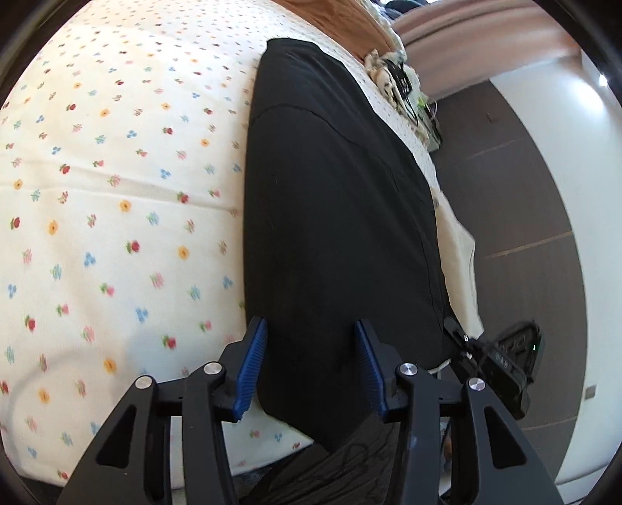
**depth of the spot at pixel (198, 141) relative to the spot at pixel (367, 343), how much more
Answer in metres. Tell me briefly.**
Looks like 0.029 m.

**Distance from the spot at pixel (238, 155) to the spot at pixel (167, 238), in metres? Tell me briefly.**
~0.081 m

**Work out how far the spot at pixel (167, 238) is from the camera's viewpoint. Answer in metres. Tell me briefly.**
About 0.109 m from the camera.

